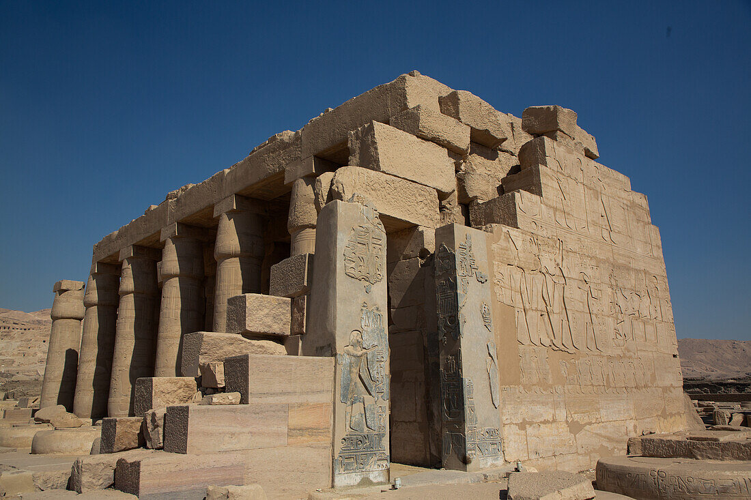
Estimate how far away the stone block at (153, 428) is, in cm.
446.1
